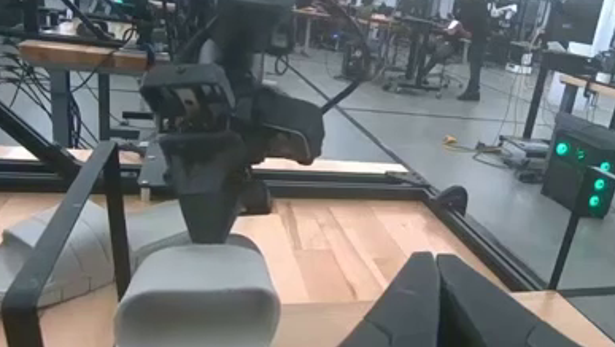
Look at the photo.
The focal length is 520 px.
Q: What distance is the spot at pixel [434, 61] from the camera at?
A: The spot at pixel [434, 61] sits about 4.554m away.
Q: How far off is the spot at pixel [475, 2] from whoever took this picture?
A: Approximately 4.333m.
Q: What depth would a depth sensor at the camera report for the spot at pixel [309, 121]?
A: About 0.443m from the camera.
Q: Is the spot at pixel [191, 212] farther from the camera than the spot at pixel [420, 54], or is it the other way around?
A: The spot at pixel [420, 54] is further.
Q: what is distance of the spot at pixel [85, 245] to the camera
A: 0.489m or so.
